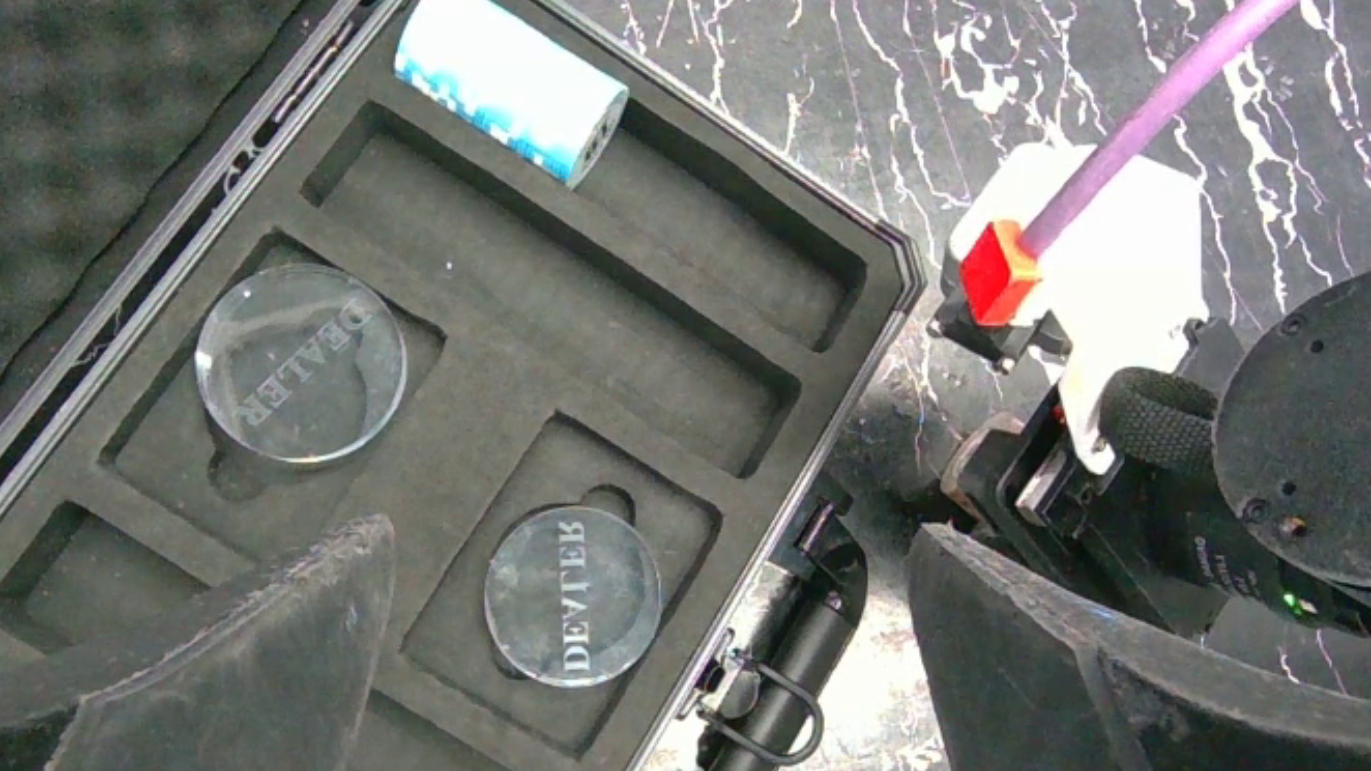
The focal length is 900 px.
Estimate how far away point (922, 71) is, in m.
0.39
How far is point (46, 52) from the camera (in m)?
0.26
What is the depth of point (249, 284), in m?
0.28
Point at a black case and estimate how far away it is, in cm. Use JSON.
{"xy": [649, 318], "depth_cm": 31.8}
